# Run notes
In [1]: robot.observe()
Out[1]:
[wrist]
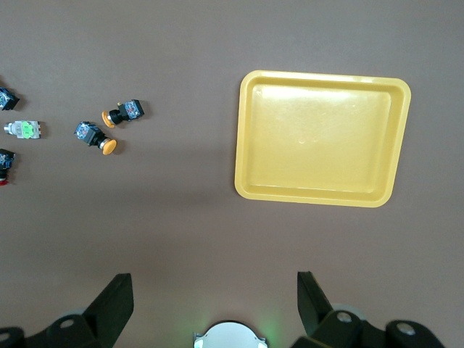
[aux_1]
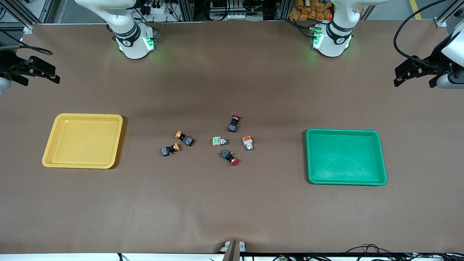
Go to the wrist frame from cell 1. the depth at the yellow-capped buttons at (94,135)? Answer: 58.7 cm
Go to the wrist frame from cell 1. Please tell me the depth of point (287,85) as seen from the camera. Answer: 57.1 cm
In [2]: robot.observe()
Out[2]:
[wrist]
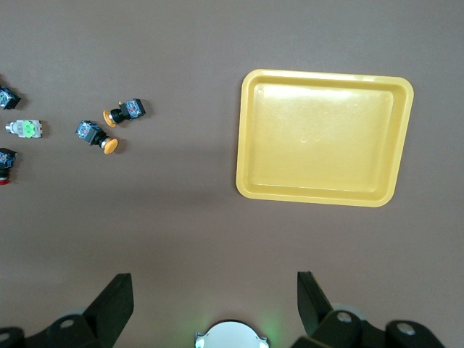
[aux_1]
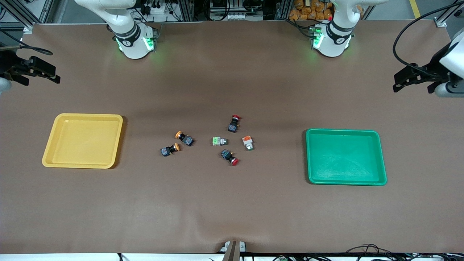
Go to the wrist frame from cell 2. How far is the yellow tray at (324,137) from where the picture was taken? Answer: 59.2 cm
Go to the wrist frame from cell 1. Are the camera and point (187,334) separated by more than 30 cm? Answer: yes
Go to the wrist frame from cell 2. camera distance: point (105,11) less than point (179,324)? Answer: yes
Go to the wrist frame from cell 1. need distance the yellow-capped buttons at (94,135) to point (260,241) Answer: 43.1 cm
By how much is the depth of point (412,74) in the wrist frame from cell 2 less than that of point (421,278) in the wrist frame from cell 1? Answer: 10.7 cm
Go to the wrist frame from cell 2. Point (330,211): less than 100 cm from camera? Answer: yes
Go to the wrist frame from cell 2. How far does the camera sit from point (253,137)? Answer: 60.0 cm
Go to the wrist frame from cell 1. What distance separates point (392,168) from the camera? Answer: 58.0 cm
